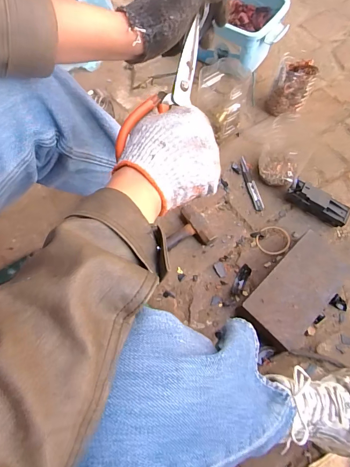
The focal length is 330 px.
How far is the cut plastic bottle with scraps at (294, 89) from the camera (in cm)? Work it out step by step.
Opposite edges: (302, 60), (278, 116)
Real span ≈ 15.4 cm
Apparent span = √((302 - 278)² + (116 - 60)²) = 61 px
Depth = focal length · real span / apparent span = 330 · 15.4 / 61 = 83.3 cm
